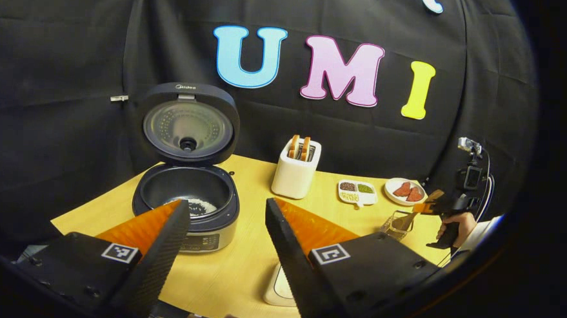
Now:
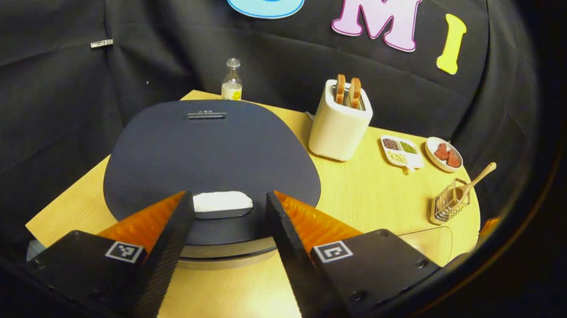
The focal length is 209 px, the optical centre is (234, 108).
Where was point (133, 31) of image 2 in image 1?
[144, 90]
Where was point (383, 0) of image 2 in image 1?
[345, 63]
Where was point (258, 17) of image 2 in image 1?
[242, 87]
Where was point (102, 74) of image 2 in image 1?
[118, 123]
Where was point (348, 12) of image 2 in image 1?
[313, 78]
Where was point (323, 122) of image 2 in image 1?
[279, 171]
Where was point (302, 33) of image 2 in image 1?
[276, 99]
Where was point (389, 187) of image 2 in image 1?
[336, 219]
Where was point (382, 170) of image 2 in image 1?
[333, 206]
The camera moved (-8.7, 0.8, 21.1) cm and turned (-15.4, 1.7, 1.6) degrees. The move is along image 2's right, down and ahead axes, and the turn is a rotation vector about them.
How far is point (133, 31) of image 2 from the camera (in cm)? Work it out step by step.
Same point in image 1: (144, 90)
Lens distortion: too large to triangulate
Depth by eye ≈ 78.2 cm
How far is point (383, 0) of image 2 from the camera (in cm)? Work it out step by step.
Same point in image 1: (345, 63)
Lens distortion: too large to triangulate
Depth by eye ≈ 50.5 cm
